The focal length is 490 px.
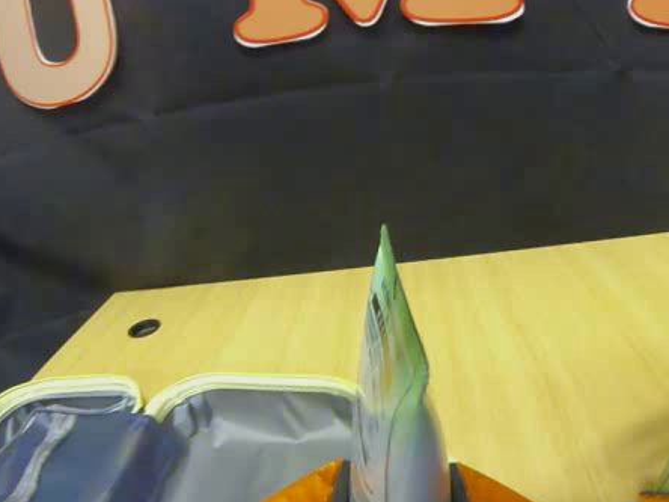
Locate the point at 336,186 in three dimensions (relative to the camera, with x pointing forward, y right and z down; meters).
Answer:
(0.702, 0.002, -0.108)

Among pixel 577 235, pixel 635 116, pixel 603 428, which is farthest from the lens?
pixel 577 235

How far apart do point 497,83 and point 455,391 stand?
0.451 m

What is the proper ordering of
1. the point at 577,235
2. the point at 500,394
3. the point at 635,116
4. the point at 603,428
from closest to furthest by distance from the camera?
the point at 603,428
the point at 500,394
the point at 635,116
the point at 577,235

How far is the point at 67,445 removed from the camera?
424 millimetres

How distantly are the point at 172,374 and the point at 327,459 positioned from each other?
0.948 ft

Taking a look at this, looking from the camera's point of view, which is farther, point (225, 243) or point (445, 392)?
point (225, 243)

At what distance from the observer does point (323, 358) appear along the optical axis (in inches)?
22.68

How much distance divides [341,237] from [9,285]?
2.311 ft

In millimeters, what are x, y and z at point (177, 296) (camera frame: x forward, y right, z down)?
(824, -282, 89)

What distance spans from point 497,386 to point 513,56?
474 mm

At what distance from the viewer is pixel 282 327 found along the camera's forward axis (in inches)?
26.17

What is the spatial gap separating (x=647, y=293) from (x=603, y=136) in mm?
266

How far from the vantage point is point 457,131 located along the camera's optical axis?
63.5cm

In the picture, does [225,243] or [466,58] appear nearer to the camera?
[466,58]

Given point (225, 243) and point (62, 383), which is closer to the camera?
point (62, 383)

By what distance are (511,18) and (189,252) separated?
644mm

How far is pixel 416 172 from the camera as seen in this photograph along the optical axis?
0.677 m

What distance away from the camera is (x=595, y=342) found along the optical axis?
0.485 metres

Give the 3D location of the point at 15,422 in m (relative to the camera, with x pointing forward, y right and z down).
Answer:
(0.456, -0.397, 0.227)

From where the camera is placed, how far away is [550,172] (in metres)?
0.650

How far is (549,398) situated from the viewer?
42.5 cm

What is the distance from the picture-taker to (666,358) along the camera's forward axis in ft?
1.395
